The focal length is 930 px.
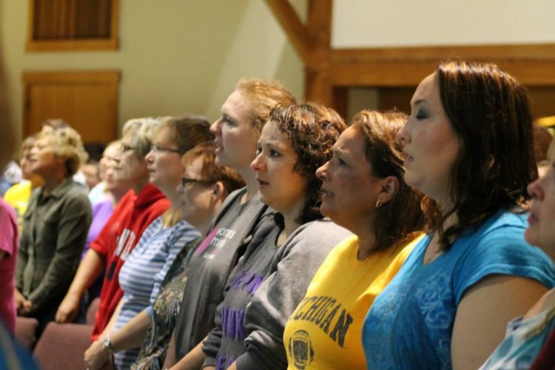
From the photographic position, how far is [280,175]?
99.9 inches

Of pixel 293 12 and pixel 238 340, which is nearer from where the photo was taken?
pixel 238 340

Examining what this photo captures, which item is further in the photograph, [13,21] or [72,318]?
[13,21]

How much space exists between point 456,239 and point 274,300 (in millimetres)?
688

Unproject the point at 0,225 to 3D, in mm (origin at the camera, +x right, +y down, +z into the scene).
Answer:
(-1005, 146, 3375)

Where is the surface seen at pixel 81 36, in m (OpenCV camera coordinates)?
(-2.19, -1.65, 10.36)

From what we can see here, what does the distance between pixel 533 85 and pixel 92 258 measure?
13.7ft

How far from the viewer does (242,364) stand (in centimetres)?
238

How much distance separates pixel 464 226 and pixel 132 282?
2.00 m

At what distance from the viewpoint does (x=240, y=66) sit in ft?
29.7

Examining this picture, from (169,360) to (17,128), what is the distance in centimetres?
229

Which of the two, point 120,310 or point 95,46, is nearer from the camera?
point 120,310

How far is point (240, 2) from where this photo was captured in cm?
915

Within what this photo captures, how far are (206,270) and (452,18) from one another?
5.15m

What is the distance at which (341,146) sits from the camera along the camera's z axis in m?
2.26

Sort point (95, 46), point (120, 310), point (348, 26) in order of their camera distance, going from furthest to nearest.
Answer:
point (95, 46) → point (348, 26) → point (120, 310)

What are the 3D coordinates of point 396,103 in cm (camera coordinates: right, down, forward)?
(109, -75, 855)

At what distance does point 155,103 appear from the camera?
31.8 ft

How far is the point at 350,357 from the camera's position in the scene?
208 centimetres

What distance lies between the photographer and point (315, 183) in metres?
2.55

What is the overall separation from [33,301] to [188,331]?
2.14 metres

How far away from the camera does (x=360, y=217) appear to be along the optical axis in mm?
2195

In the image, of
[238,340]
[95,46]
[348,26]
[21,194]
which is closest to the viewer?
[238,340]
